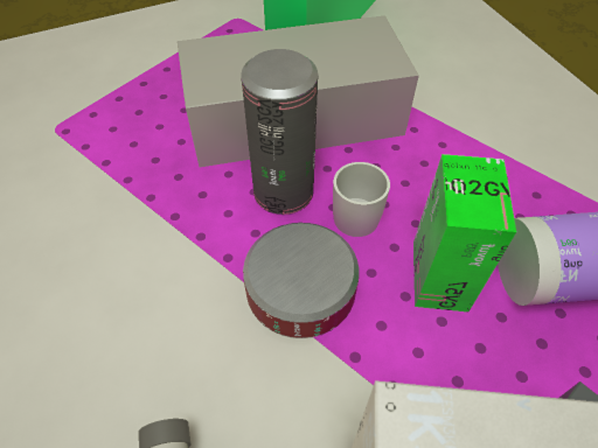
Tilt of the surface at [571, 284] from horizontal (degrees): 65 degrees
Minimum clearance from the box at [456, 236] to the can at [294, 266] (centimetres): 5 centimeters
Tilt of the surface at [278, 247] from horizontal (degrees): 0 degrees
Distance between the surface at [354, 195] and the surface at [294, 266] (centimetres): 11 centimeters
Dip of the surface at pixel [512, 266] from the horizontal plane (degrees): 90 degrees
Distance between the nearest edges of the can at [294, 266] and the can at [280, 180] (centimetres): 3 centimeters
